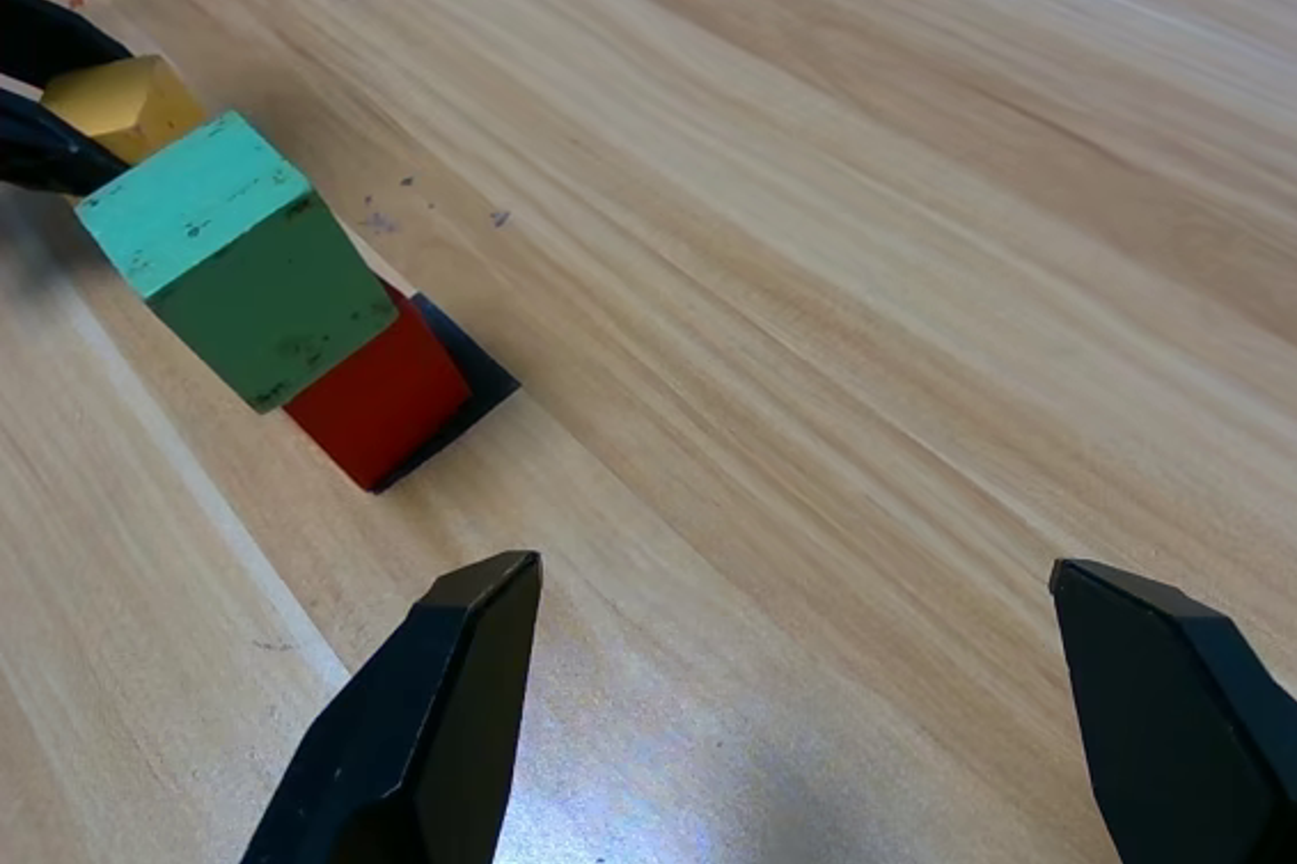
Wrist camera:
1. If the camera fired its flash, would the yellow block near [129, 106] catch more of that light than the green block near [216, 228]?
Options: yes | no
no
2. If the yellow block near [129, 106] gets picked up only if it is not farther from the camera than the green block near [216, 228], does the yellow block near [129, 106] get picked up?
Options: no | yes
no
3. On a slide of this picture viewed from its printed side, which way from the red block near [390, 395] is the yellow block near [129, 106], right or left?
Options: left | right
left
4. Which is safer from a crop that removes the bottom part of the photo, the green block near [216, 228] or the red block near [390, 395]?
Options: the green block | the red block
the green block
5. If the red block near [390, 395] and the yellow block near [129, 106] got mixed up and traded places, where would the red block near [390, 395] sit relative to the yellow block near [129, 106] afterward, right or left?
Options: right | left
left
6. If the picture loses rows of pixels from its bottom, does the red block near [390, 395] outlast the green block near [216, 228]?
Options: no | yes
no
